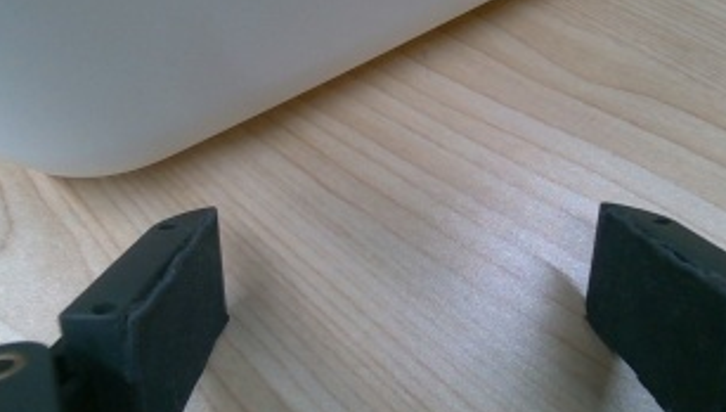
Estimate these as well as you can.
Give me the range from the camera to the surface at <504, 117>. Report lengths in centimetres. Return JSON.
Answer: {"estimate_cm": 12.9}
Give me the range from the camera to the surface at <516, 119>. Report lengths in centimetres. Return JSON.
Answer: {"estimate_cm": 12.9}
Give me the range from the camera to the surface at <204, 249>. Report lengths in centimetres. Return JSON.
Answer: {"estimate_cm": 8.2}
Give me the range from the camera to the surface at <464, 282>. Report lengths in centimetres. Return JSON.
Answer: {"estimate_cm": 10.9}
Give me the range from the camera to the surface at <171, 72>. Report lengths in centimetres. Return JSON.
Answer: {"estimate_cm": 9.8}
